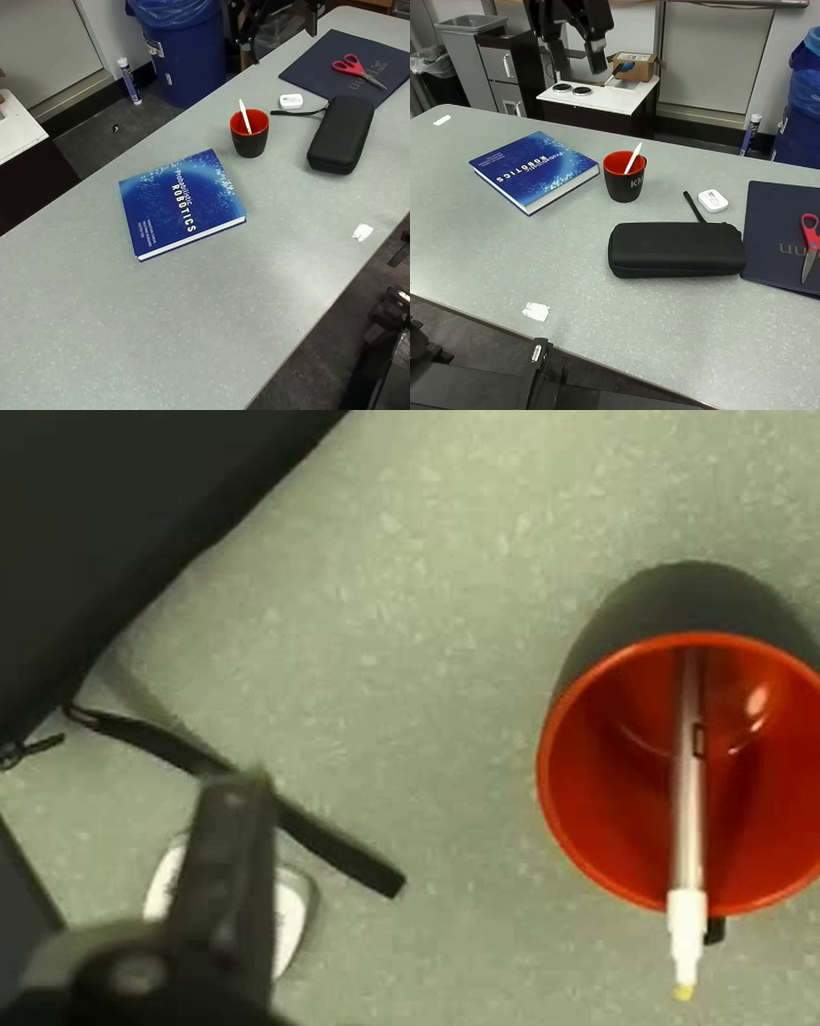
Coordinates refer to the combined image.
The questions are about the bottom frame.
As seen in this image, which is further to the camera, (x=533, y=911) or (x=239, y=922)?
(x=533, y=911)

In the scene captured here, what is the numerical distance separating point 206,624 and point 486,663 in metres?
0.099

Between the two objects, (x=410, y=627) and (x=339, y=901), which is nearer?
(x=410, y=627)

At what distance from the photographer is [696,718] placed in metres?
0.421

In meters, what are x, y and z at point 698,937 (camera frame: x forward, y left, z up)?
(0.399, -0.081, -0.061)

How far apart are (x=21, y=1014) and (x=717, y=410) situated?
1.174ft

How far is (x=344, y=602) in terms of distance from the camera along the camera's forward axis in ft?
1.572

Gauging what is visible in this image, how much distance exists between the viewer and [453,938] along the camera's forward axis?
530 mm

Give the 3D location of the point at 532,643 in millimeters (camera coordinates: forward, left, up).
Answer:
(474, -41, 25)

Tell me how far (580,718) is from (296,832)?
0.131 m

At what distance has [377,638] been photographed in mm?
483

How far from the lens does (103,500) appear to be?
0.416m

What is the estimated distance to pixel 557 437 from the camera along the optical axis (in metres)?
0.443

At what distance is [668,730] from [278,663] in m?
0.136

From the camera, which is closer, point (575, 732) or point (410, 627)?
point (575, 732)

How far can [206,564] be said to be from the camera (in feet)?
1.580

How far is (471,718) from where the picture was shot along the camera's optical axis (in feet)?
1.607
